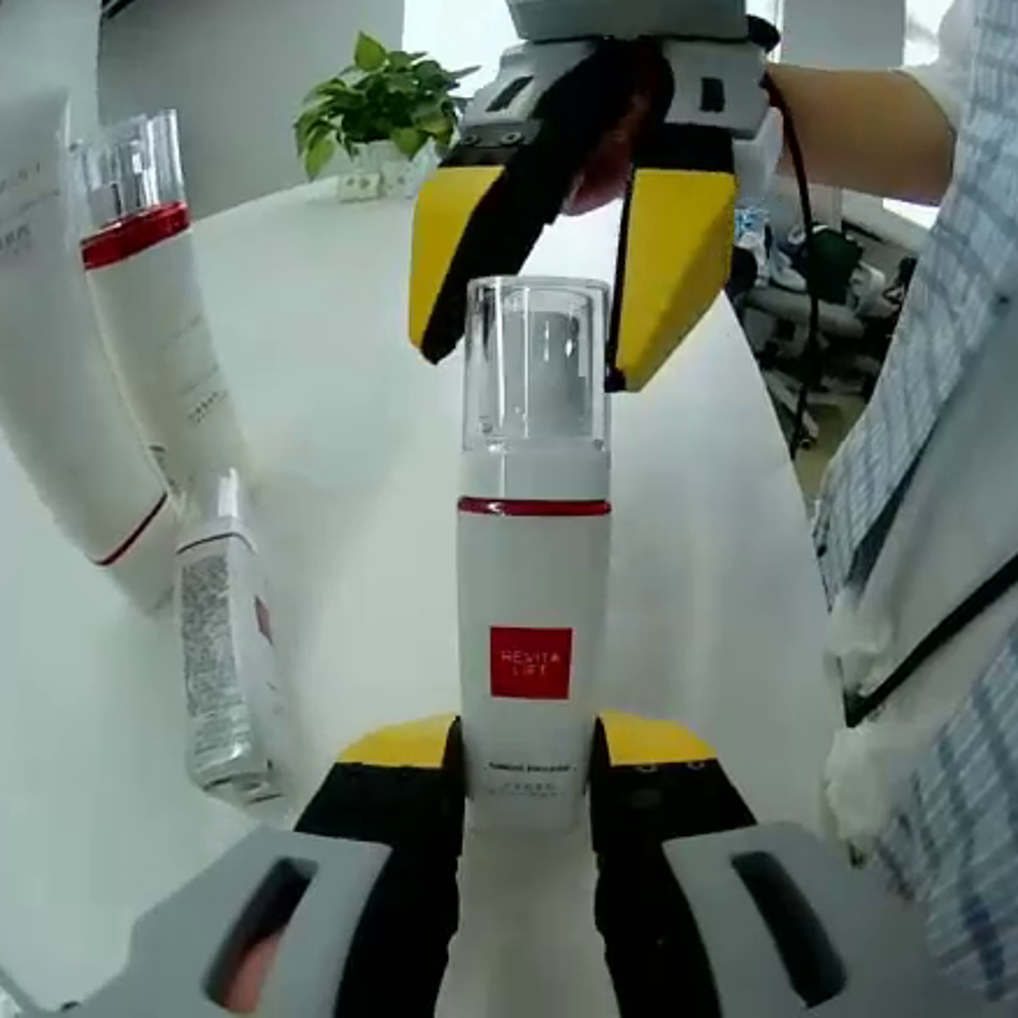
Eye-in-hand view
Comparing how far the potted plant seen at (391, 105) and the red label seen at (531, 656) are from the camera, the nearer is the red label.
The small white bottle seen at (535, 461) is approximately 2.7 cm in width.
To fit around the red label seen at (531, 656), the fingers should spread 1.5 cm.
